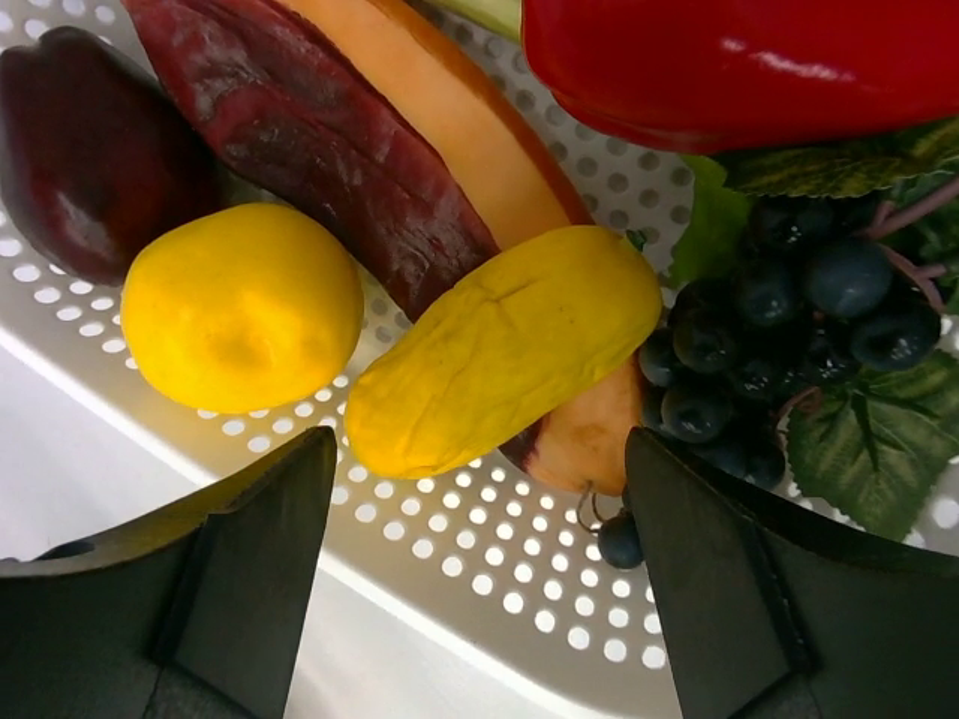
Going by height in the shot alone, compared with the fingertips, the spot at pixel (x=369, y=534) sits lower.
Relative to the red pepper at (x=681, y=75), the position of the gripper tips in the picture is lower.
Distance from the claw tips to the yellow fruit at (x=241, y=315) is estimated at 9 centimeters.
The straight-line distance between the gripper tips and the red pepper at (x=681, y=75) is 9 centimeters.
